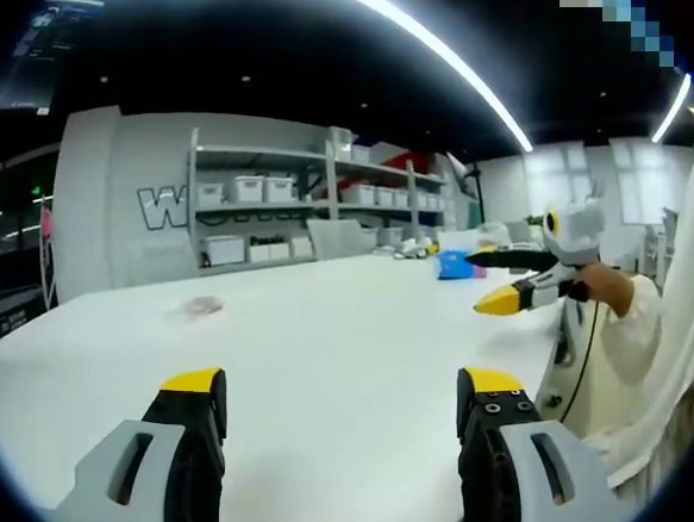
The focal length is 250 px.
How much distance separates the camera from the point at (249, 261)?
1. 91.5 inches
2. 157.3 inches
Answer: 1
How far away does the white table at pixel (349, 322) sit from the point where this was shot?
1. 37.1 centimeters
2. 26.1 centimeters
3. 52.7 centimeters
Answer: 1
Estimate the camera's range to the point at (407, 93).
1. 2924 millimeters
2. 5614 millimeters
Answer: 1
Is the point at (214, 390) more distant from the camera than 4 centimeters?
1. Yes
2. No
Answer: 1
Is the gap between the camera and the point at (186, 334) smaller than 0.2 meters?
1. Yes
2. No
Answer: 2
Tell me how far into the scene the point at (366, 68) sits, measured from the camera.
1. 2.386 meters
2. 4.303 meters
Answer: 1
